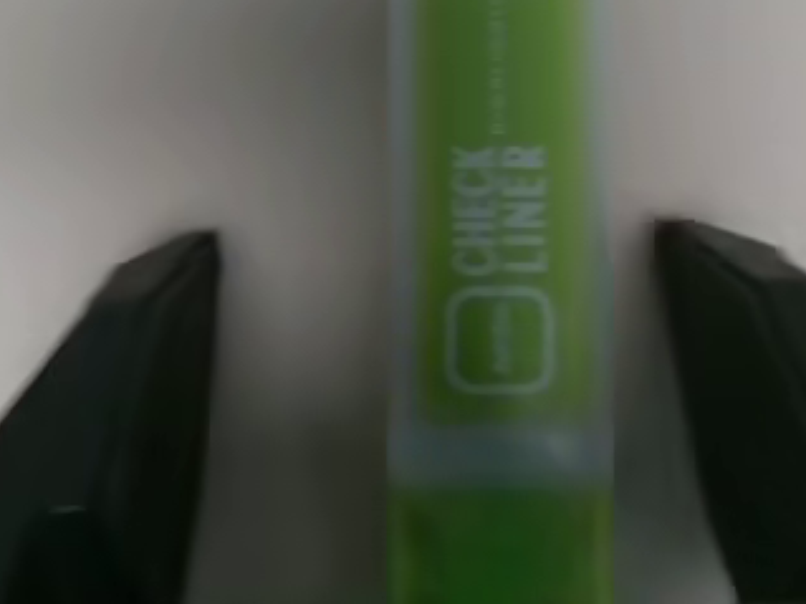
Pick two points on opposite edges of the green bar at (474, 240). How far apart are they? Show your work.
Actual size ≈ 2.1 cm
Edges: (400, 240), (602, 242)
Size in pixels = √((602 - 400)² + (242 - 240)²) = 202 px
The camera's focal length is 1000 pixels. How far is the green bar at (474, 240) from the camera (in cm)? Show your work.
Depth = focal length × actual size / size in pixels = 1000 × 2.1 / 202 = 10.4 cm
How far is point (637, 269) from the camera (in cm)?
12.0
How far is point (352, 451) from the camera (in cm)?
11.8
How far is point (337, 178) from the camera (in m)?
0.121
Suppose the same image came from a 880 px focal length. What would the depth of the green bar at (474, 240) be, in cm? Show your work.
Depth = focal length × actual size / size in pixels = 880 × 2.1 / 202 = 9.1 cm
